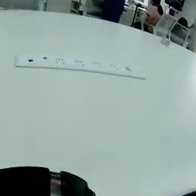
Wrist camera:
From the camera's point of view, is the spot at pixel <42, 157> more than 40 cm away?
No

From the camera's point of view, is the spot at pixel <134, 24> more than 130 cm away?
Yes

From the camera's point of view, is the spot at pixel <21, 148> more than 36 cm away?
No

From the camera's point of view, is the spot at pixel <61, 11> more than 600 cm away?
No

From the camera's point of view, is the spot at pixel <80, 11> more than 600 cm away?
No

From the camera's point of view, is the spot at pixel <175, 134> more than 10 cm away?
Yes

